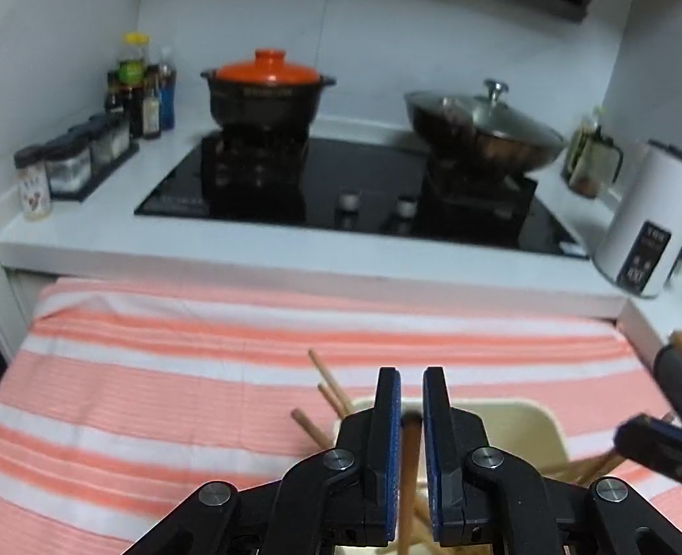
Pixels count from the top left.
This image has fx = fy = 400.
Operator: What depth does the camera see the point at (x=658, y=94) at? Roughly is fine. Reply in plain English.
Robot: 0.65 meters.
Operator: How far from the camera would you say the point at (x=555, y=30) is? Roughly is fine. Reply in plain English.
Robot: The camera is 0.77 meters from the point at (x=555, y=30).
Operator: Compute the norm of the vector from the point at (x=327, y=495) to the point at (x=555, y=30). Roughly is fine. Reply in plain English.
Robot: I'd say 1.11 meters.
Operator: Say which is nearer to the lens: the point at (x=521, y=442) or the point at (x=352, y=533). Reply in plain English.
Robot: The point at (x=352, y=533) is nearer the lens.
